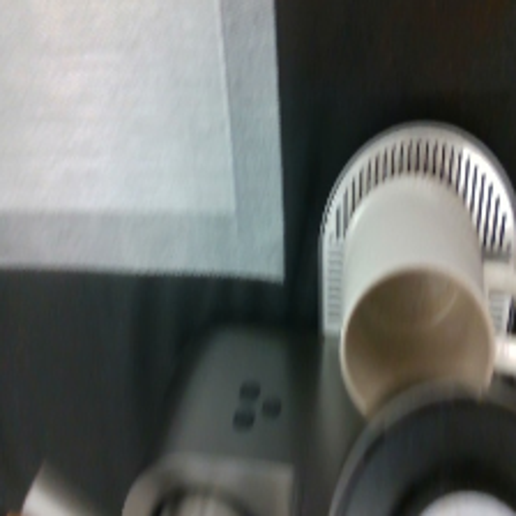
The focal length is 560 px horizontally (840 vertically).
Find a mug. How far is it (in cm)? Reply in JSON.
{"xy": [415, 284], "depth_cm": 43.9}
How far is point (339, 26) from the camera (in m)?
0.41
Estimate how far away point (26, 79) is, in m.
0.47
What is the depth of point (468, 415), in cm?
23.6
